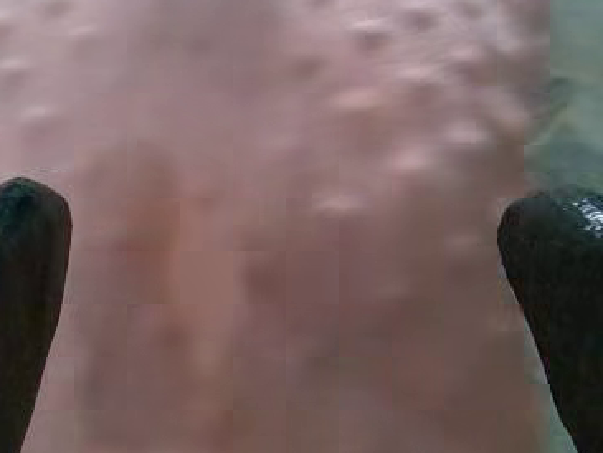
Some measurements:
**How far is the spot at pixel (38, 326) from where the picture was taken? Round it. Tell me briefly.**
Roughly 3 inches from the viewpoint.

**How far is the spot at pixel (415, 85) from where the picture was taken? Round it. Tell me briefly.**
Roughly 6 inches from the viewpoint.

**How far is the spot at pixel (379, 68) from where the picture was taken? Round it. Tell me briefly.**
Roughly 6 inches from the viewpoint.

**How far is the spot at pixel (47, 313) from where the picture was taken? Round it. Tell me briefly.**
Roughly 4 inches from the viewpoint.

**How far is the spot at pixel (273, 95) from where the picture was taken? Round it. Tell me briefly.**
Roughly 6 inches from the viewpoint.

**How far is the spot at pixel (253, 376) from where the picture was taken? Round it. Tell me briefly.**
Roughly 4 inches from the viewpoint.

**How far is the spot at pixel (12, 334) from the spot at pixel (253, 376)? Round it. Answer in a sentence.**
The distance is about 2 inches.

